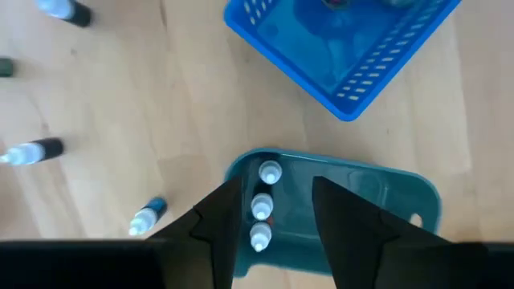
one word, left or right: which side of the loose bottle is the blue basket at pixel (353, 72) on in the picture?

Right.

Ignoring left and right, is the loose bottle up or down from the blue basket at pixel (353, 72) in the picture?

Down.

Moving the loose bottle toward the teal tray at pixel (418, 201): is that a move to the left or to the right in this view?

Right.

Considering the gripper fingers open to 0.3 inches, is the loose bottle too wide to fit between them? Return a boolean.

True

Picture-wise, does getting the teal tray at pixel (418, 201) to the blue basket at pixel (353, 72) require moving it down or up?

Up.

